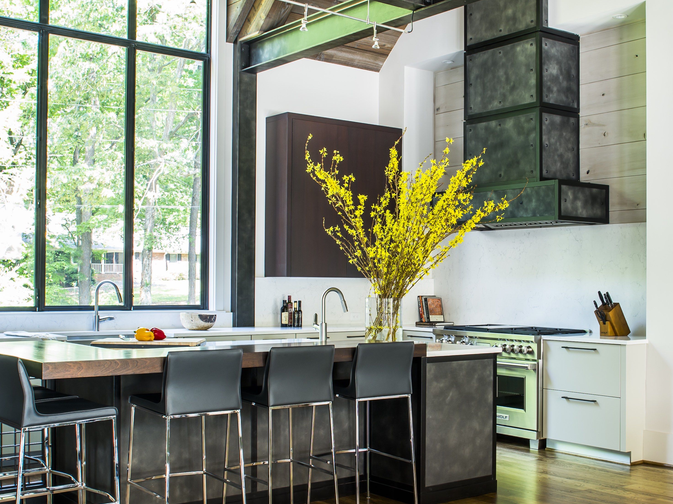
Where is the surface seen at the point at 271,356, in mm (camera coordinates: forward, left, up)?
(4365, 303, -497)

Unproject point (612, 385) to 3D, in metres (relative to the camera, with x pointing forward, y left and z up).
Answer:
(5.86, -1.84, -0.89)

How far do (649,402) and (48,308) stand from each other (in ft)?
14.2

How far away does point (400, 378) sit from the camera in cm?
473

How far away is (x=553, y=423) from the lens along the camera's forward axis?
6.32 metres

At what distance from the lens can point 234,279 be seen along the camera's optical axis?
7.56 metres

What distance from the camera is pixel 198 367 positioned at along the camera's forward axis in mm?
4084

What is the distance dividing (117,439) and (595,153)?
164 inches

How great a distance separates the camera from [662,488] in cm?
519

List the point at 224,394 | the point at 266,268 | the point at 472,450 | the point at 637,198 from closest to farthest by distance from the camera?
the point at 224,394 → the point at 472,450 → the point at 637,198 → the point at 266,268

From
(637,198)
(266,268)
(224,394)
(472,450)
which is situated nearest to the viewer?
(224,394)

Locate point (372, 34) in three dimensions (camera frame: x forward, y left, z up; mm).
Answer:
(6386, -264, 1587)

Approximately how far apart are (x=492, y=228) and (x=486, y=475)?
2.70 metres

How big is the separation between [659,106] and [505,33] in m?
1.48

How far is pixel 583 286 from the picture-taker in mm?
6827

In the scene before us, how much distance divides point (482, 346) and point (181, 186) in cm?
279

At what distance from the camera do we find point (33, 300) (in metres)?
6.71

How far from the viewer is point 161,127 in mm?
7318

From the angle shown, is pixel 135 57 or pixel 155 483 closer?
pixel 155 483

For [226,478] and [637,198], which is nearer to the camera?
[226,478]

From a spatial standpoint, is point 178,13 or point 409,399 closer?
point 409,399

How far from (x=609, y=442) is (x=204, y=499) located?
289cm

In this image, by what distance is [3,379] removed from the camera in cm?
397
